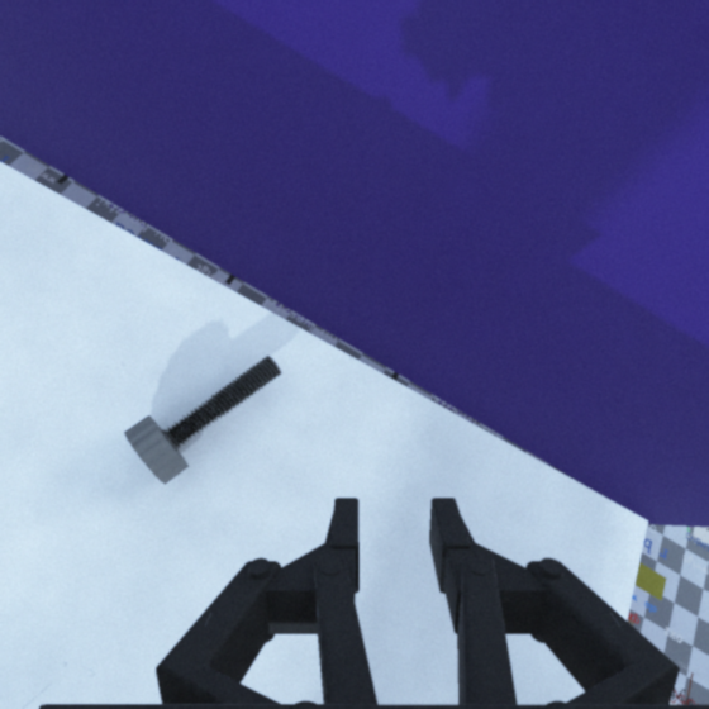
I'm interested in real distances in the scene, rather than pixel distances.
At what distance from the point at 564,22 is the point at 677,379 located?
41.9cm

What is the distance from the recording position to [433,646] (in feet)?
0.584

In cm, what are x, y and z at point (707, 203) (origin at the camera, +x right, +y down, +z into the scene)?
(27.4, -11.8, 35.8)

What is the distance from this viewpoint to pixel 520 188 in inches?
16.87

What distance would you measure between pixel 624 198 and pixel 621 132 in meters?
0.061

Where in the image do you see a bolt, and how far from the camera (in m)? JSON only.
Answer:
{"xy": [166, 443], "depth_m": 0.158}

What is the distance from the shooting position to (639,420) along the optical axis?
0.652 metres

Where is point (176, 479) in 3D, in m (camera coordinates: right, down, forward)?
(-0.068, 0.048, 0.177)

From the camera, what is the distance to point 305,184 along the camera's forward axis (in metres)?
0.575

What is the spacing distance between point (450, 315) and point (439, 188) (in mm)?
227

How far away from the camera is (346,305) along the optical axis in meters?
0.795

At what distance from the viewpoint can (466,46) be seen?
0.348 m

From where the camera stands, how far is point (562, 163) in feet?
1.276

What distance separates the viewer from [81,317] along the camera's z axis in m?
0.188

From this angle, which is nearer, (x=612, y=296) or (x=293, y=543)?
(x=293, y=543)

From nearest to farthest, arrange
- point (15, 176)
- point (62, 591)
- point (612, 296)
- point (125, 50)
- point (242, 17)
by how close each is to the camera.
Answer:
1. point (62, 591)
2. point (15, 176)
3. point (242, 17)
4. point (612, 296)
5. point (125, 50)

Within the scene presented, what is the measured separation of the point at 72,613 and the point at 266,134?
51.1cm

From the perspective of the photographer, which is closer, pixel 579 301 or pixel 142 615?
pixel 142 615
